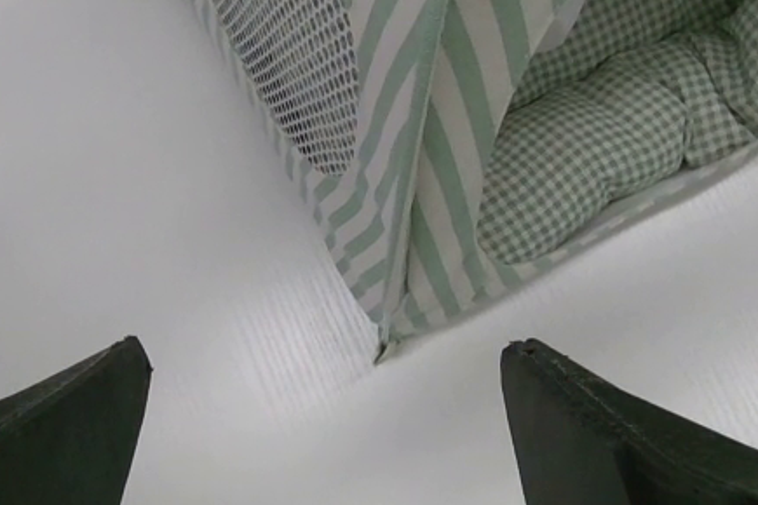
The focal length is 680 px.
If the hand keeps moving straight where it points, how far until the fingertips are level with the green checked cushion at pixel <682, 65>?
Around 23.1 centimetres
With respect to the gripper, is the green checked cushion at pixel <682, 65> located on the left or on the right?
Right
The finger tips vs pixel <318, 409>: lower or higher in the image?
Higher
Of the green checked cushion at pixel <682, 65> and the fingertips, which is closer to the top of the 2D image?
The green checked cushion at pixel <682, 65>
